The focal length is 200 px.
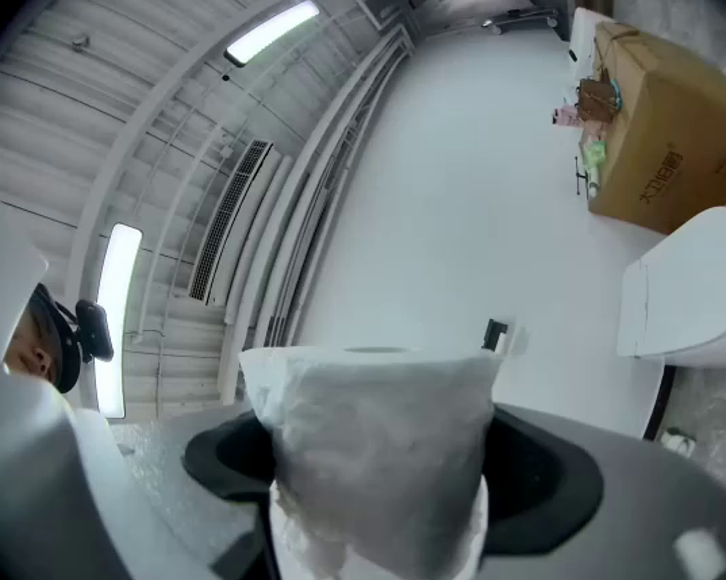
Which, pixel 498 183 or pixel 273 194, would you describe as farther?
pixel 273 194

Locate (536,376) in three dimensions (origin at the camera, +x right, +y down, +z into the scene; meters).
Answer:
(0.860, 0.428, 0.762)

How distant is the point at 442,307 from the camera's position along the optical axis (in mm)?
1153

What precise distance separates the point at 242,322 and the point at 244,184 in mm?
1040

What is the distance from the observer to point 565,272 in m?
0.784

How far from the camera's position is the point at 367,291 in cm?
150.9

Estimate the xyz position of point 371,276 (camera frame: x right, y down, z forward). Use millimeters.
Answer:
(60, -101, 1519)

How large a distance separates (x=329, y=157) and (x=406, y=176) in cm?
74.3

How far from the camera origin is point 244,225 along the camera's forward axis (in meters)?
1.457

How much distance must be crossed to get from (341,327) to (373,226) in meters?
0.855

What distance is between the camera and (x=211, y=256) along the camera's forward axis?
51.74 inches

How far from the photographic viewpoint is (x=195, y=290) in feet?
4.236

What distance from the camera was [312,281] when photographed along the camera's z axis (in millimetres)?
1893

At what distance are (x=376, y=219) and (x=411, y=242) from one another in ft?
1.367

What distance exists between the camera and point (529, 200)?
3.200 ft

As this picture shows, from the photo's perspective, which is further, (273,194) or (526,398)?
(273,194)

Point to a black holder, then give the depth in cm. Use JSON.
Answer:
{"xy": [496, 335], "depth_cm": 92.9}

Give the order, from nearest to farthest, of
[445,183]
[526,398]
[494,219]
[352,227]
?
[526,398]
[494,219]
[445,183]
[352,227]
